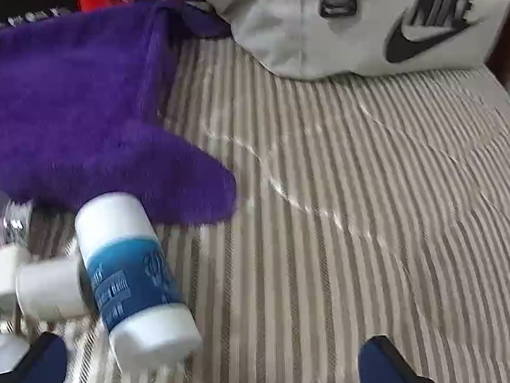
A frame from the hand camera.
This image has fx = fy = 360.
Is the purple towel near (45, 111) closer to the image's right edge than to its left edge?
Answer:
No.
For a grab at the centre of this view, which way should the robot correct to get the purple towel near (45, 111), right or left?
Answer:
Left.
